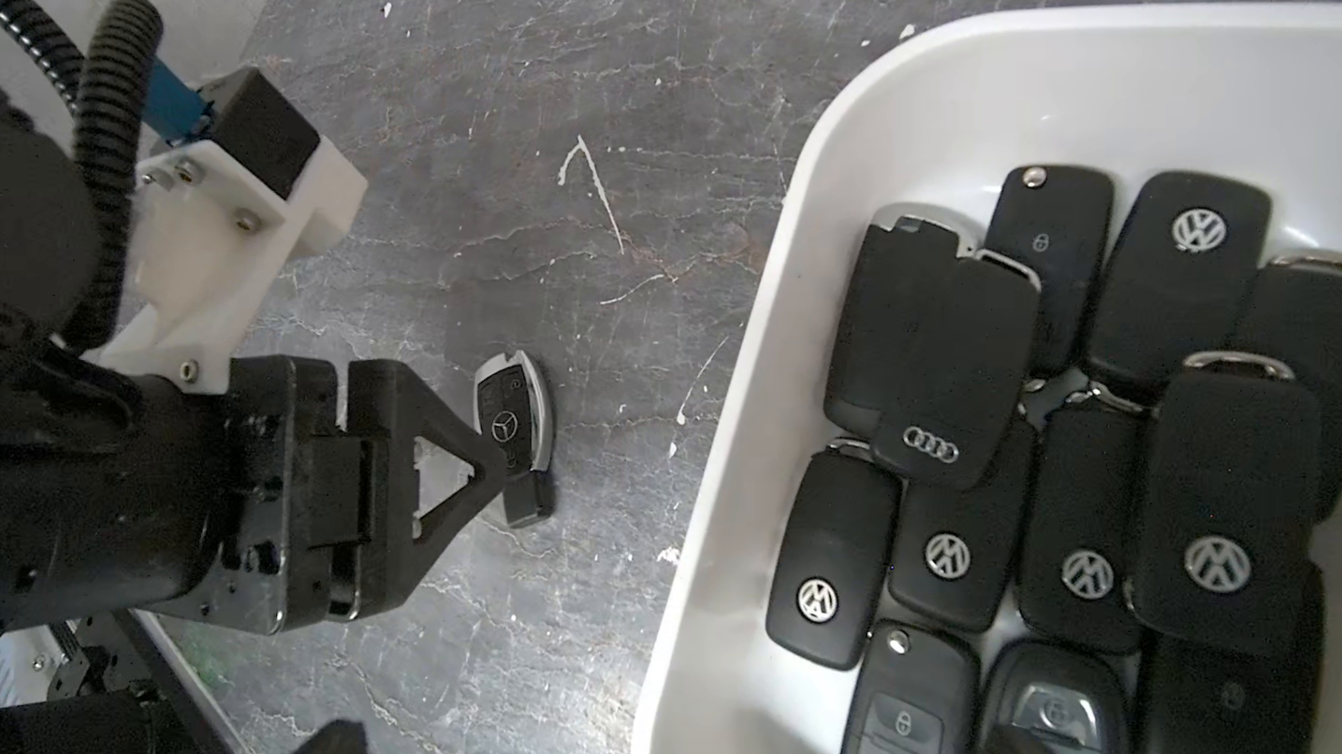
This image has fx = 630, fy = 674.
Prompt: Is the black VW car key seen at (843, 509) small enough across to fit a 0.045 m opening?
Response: Yes.

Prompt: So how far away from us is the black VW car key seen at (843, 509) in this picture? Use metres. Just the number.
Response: 0.207

